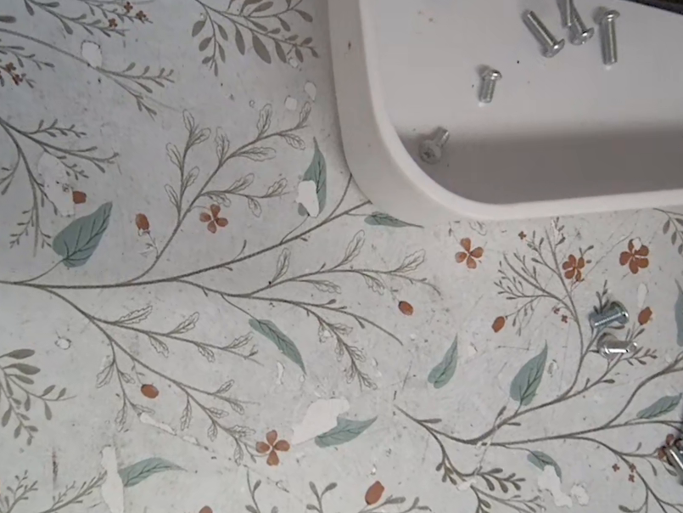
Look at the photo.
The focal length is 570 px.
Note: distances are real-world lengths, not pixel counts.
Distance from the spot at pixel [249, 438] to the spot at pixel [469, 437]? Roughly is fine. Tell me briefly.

Roughly 0.11 meters.

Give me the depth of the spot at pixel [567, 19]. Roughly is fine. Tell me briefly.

Depth: 0.33 meters.

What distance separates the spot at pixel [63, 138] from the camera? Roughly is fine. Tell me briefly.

It's roughly 0.25 meters from the lens.

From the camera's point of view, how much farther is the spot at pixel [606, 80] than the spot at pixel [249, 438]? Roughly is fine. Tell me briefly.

Close to 0.08 meters.

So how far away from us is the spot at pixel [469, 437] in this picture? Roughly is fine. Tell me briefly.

0.29 meters or so.

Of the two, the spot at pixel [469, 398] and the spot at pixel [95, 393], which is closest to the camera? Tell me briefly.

Going with the spot at pixel [95, 393].

